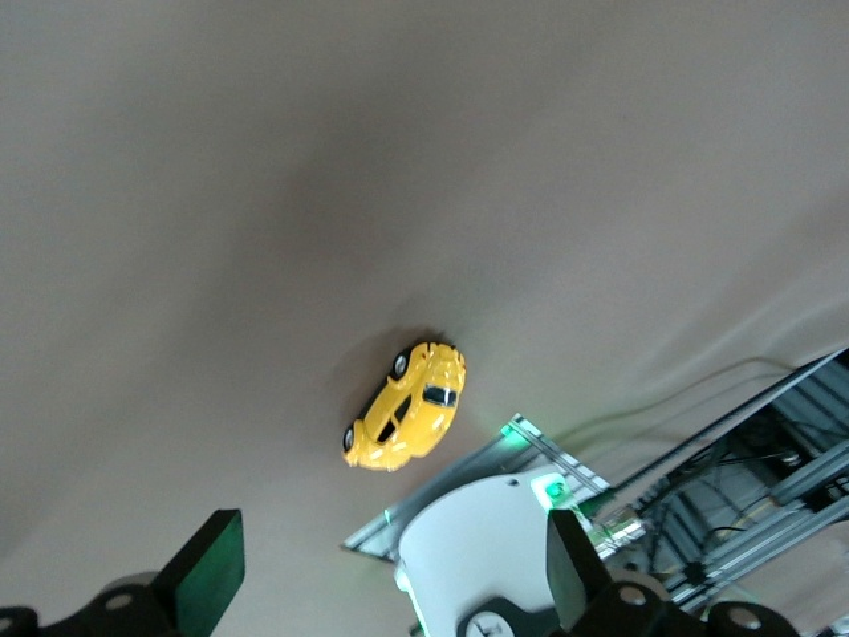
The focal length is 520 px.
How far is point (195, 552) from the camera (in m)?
0.124
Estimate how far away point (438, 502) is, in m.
0.420
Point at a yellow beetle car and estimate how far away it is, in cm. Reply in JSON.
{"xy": [407, 417], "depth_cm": 31.3}
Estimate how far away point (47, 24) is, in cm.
18.1
